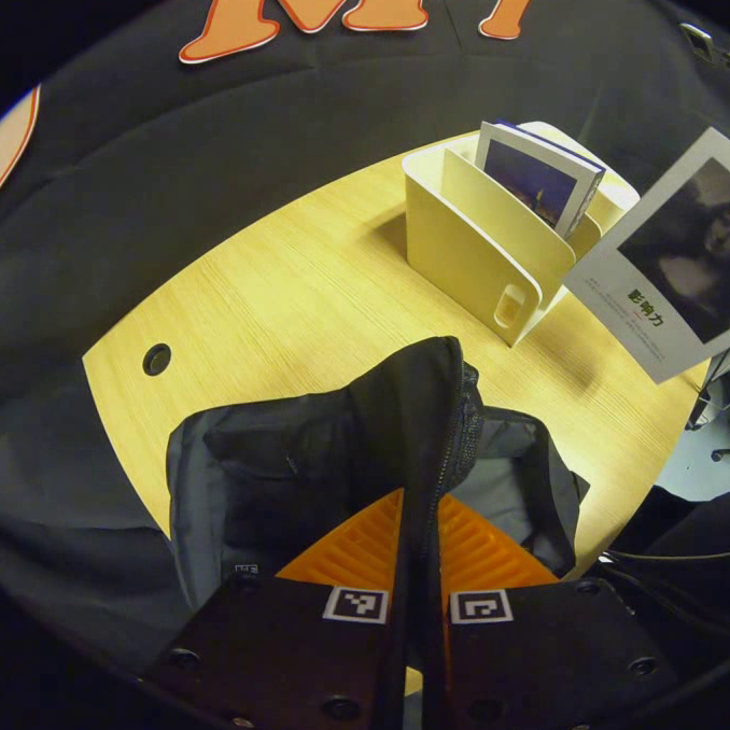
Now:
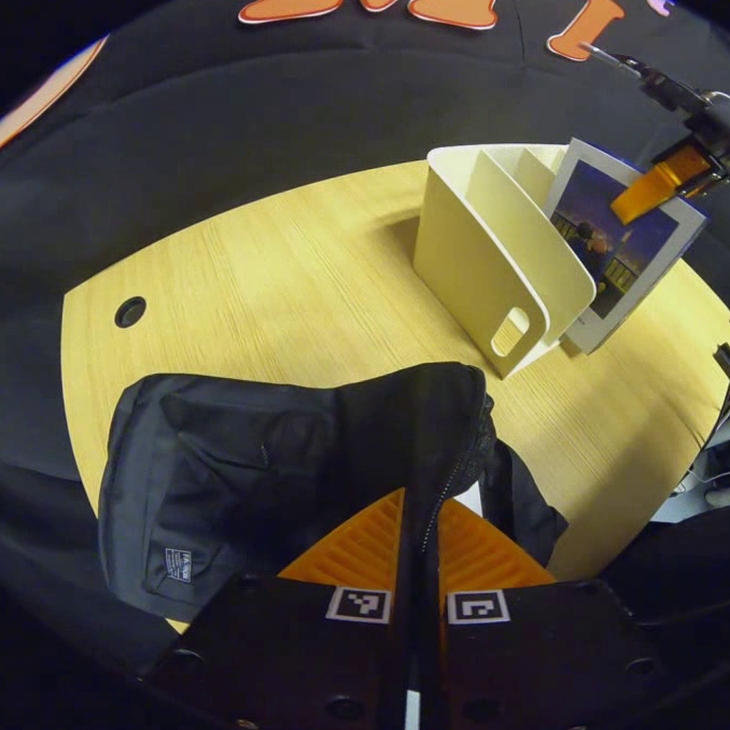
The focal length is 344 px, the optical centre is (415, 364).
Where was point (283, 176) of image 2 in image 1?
[262, 201]
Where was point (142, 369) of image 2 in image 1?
[186, 409]
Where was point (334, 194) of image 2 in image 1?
[314, 209]
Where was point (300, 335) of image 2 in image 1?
[326, 345]
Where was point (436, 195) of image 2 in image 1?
[416, 198]
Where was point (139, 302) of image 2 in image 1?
[162, 348]
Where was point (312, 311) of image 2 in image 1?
[330, 322]
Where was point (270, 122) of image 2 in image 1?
[239, 155]
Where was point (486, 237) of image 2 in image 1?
[470, 230]
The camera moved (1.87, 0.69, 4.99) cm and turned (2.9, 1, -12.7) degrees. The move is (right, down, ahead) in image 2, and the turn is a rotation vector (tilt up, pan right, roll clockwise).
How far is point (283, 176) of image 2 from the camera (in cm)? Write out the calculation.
In image 1: (262, 201)
Lens distortion: too large to triangulate
Estimated depth ≈ 47.9 cm
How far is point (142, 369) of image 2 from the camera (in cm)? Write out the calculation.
In image 1: (186, 409)
Lens distortion: too large to triangulate
Estimated depth ≈ 35.0 cm
